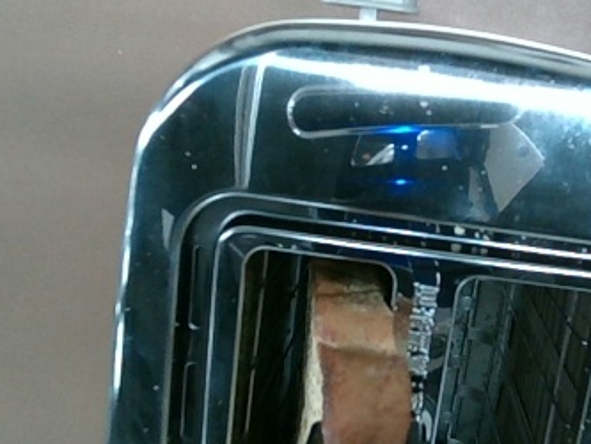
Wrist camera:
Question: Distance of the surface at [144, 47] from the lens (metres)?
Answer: 0.346 m

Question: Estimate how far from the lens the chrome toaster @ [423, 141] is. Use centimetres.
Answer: 15.2 cm

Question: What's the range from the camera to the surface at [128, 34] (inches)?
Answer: 13.6 in

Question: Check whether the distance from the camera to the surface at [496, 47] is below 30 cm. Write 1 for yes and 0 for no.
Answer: 1

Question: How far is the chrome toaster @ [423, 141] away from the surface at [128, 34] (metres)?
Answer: 0.234 m

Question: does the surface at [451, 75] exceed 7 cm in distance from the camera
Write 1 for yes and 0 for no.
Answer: 1

